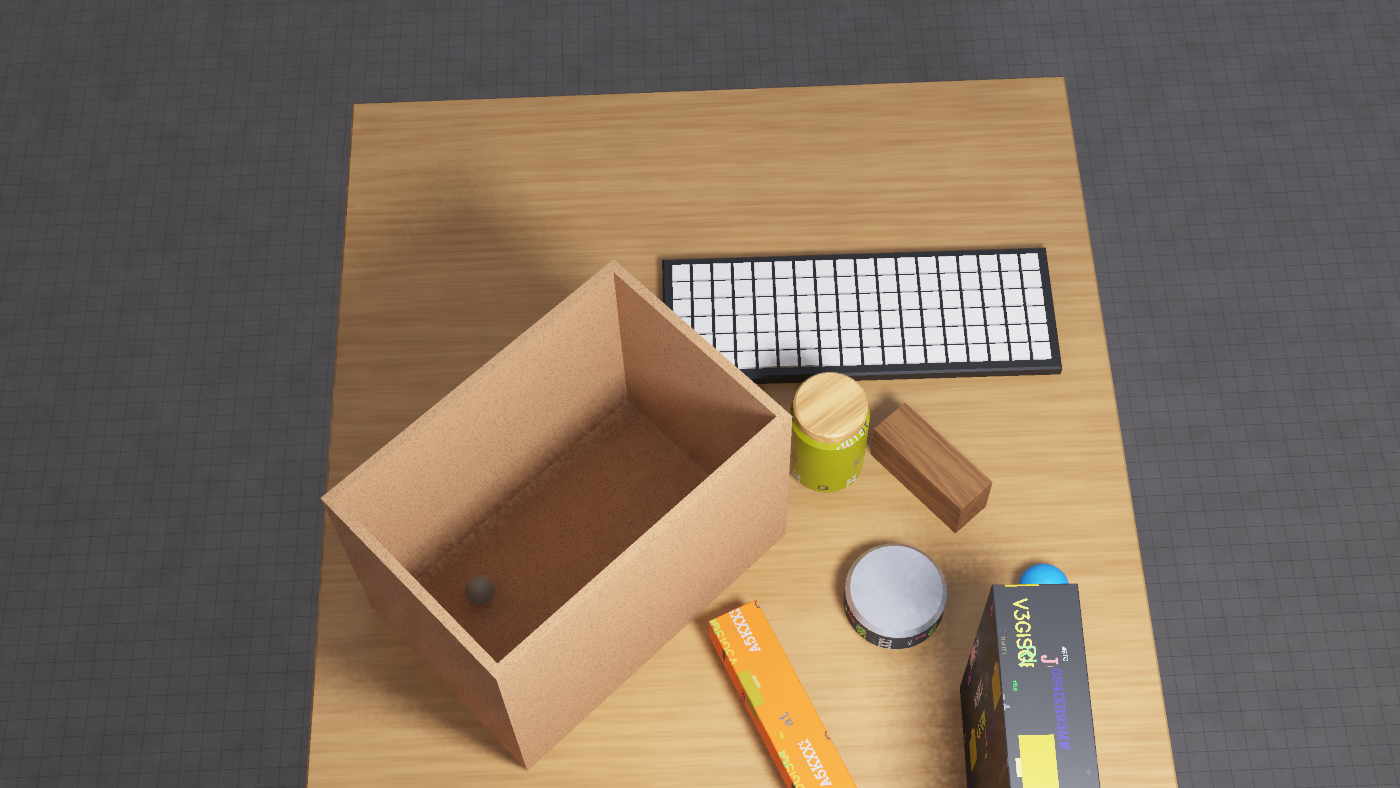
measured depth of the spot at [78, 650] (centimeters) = 253
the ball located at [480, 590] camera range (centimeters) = 155
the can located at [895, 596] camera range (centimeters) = 154
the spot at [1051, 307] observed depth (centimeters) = 169
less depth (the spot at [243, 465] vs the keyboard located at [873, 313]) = keyboard located at [873, 313]
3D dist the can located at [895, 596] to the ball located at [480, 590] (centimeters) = 35
